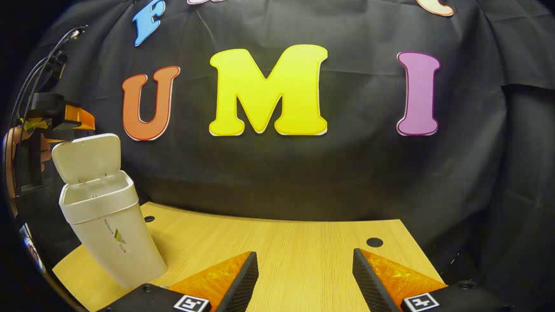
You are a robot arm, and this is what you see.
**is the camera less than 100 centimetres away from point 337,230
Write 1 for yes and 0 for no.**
1

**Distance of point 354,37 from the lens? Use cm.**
Around 50.2 centimetres.

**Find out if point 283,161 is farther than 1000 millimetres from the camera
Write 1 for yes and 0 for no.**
0

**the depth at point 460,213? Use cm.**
About 53.7 centimetres from the camera.

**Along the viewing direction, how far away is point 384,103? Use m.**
0.519 metres, roughly.

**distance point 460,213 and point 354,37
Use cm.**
Around 83.6 centimetres, point to point.

